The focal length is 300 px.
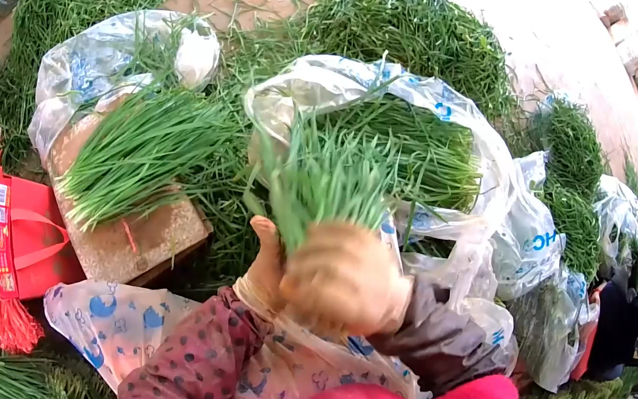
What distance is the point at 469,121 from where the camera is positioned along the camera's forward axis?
642 millimetres

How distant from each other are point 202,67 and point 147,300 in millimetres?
616

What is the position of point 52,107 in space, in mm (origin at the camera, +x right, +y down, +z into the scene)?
(-679, -246, 499)

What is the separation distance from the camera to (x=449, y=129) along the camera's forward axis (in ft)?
2.321

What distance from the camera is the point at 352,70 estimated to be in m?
0.634

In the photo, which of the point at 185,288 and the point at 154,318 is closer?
the point at 154,318

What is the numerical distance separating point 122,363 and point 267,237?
34.1cm

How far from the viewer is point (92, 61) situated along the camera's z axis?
24.57 inches

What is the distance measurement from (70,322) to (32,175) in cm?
84.1

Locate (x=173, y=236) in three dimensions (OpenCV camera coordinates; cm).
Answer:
(-30.9, 8.1, 57.4)

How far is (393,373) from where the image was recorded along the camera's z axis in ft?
1.269

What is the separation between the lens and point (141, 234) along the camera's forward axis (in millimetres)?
558

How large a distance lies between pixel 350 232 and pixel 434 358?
0.606 ft

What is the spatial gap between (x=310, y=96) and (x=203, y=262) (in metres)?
0.479

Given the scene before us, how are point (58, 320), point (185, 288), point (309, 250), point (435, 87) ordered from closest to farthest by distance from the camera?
point (309, 250) → point (58, 320) → point (435, 87) → point (185, 288)

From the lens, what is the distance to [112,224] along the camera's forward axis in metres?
0.552

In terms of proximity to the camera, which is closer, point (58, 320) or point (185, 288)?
point (58, 320)

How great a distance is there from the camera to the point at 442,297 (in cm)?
34.2

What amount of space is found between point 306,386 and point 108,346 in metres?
0.325

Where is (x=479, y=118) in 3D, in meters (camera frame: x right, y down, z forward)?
(0.385, -0.185, 0.601)

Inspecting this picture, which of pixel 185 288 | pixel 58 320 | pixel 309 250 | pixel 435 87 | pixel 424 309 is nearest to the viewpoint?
pixel 309 250

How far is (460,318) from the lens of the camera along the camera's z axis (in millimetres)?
306
